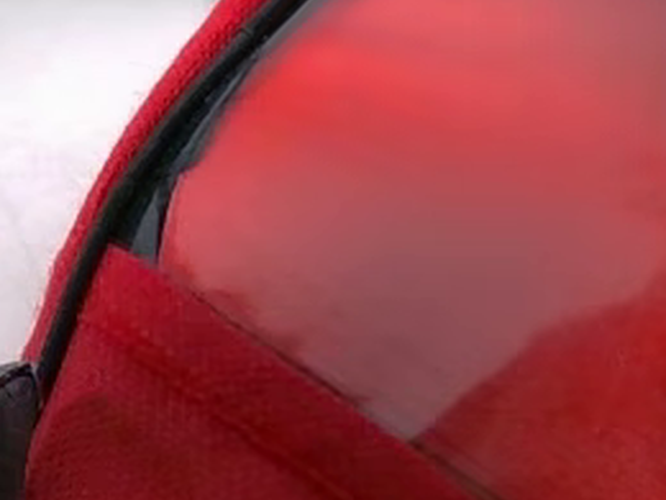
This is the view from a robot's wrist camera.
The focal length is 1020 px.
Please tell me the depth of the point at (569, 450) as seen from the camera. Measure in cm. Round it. About 10 cm.
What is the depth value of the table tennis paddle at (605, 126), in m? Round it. About 0.12 m.
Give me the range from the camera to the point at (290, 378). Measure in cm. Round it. About 10 cm.
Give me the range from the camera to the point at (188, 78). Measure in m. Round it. About 0.12 m.
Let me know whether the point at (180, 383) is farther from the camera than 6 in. Nope.
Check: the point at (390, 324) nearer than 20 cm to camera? Yep.
